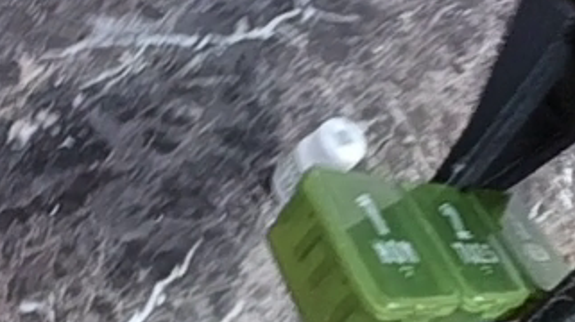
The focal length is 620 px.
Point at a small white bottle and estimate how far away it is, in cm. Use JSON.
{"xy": [335, 145], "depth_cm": 29.4}
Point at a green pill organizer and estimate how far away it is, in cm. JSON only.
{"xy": [384, 260], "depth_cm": 12.2}
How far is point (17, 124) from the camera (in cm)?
26.8
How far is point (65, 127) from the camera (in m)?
0.28
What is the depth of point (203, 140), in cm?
31.9
